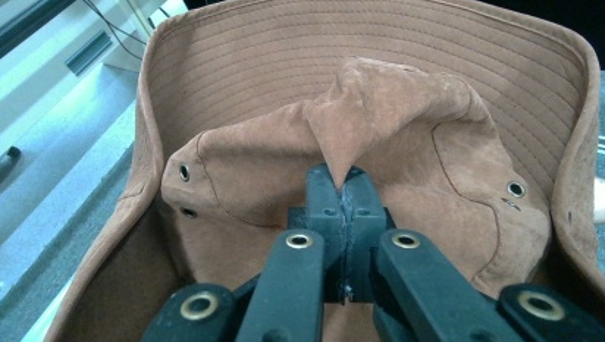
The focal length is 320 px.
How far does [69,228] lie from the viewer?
1.349 meters

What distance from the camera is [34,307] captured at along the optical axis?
1.184 meters

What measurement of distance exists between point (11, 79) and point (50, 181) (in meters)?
0.561

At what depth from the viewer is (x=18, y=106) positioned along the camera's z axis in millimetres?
1169

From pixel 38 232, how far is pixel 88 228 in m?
0.241

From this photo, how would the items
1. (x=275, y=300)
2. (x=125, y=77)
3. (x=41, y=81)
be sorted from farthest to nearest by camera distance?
1. (x=125, y=77)
2. (x=41, y=81)
3. (x=275, y=300)

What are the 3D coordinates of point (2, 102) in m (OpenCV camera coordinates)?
(-1.067, -0.245, 1.122)

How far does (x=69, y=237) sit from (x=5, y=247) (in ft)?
0.987

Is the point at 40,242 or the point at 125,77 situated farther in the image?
the point at 125,77

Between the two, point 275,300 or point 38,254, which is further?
point 38,254

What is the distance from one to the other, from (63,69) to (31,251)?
2.513 feet

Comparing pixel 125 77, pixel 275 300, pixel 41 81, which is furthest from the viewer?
pixel 125 77

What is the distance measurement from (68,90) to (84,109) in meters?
0.504

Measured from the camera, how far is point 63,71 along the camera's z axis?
126.0cm

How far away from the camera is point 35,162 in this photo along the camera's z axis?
1.588 meters

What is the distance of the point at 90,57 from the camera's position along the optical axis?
4.369ft

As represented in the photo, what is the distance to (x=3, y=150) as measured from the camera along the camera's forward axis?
118.0 cm

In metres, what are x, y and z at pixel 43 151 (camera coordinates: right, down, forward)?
(-1.334, -0.098, 1.621)

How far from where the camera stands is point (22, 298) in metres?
1.211

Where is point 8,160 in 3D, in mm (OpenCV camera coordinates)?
(-1522, -53, 1629)

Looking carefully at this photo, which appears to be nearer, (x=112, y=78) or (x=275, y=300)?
(x=275, y=300)

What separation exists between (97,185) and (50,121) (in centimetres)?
64.4

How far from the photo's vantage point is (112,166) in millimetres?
1490
